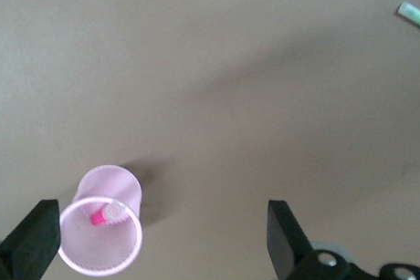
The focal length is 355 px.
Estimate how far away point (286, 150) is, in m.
0.480
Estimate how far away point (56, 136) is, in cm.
45.4
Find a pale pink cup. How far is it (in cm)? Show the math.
Position in the image: (103, 231)
Opposite edges: (100, 166), (100, 276)
Apparent span = 276 - 166 = 110 px
Real span ≈ 13.1 cm
Depth = focal length × real span / apparent span = 355 × 13.1 / 110 = 42.3 cm
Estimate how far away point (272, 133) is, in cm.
47.5
